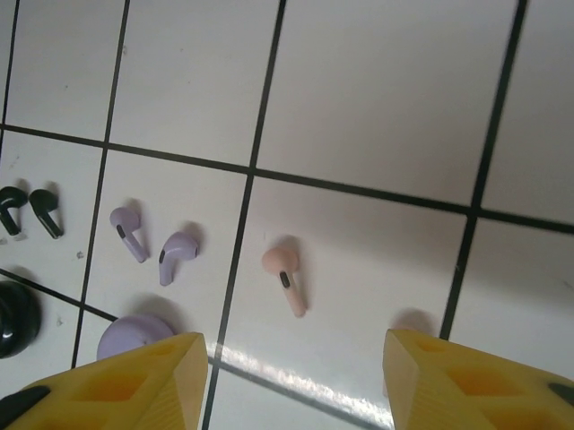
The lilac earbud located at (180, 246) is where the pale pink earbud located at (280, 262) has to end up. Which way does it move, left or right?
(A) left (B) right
A
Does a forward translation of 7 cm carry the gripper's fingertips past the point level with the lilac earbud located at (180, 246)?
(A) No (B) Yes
A
